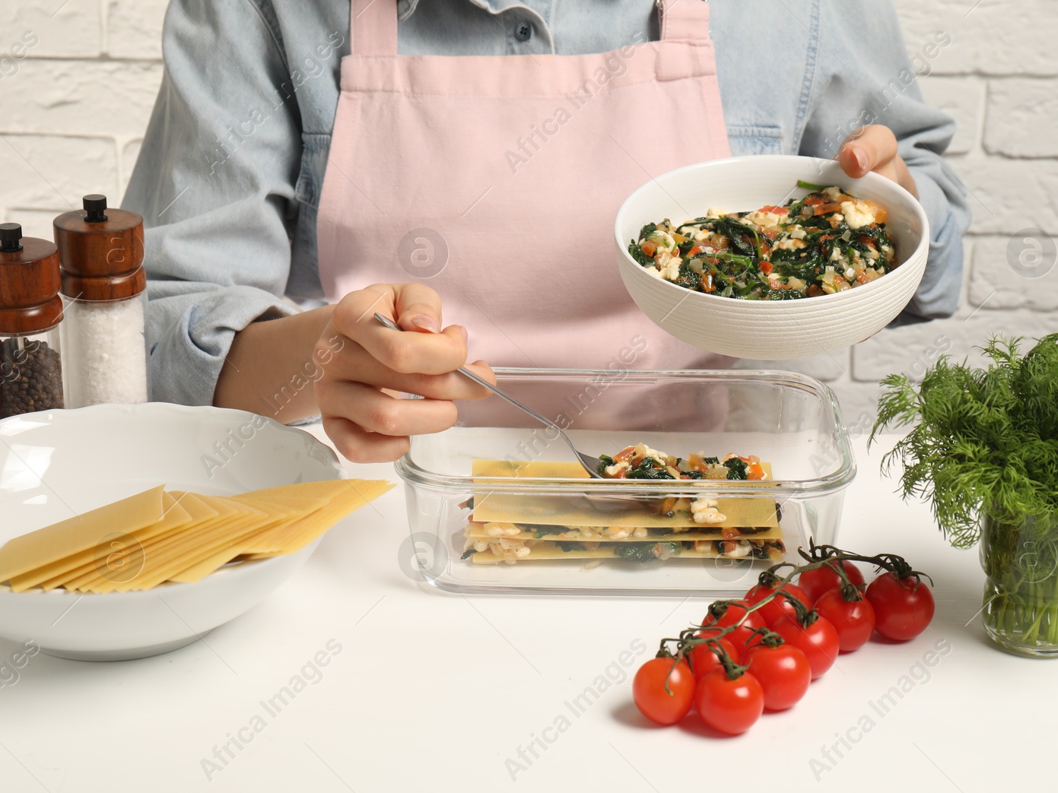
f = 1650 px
(1) Which of the two, the glass baking dish or the white ceramic bowl at <770, 315>, is bigger when measured along its longest axis?
Solution: The glass baking dish
(2) Edge to edge, how wide is the red cherry tomato at <729, 702>? Report lengths in cm.
Solution: Roughly 3.0 cm
(3) Looking at this photo, what's the depth of the metal spoon? Report lengths in cm.
Solution: Roughly 82.3 cm
